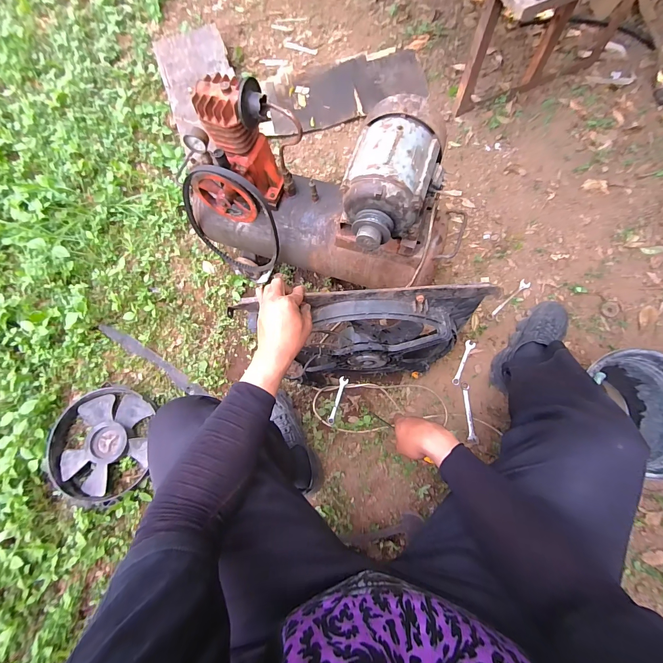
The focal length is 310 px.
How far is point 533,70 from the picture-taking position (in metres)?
1.064

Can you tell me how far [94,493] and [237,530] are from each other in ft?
2.125

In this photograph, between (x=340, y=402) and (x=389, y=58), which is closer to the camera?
(x=340, y=402)

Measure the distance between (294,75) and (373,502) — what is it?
155.5cm

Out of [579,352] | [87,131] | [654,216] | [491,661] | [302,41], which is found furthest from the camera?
[302,41]

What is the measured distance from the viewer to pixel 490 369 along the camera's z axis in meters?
0.890

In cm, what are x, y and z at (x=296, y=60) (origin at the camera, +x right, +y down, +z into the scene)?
(-14.3, -111.9, 127.2)

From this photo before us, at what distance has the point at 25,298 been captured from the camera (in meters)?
0.971

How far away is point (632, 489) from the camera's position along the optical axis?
0.378 m

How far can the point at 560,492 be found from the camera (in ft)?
1.283

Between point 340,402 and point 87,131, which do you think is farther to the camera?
point 87,131

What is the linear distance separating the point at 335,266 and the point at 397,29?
3.872 ft

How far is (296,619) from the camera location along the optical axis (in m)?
0.297

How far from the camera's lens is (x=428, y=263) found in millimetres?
731

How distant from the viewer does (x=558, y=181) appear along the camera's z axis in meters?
1.042

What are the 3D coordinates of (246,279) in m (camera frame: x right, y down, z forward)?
(-0.281, -0.172, 1.015)

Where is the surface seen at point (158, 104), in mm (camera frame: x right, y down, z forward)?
(-695, -912, 1236)

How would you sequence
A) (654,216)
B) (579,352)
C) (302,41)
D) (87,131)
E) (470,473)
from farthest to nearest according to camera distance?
1. (302,41)
2. (87,131)
3. (654,216)
4. (579,352)
5. (470,473)

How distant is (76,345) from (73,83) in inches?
43.73

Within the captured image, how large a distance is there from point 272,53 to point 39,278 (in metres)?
1.246

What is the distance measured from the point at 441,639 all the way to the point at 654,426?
791 millimetres

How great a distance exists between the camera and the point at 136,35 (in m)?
1.324

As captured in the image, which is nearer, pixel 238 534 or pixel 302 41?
pixel 238 534
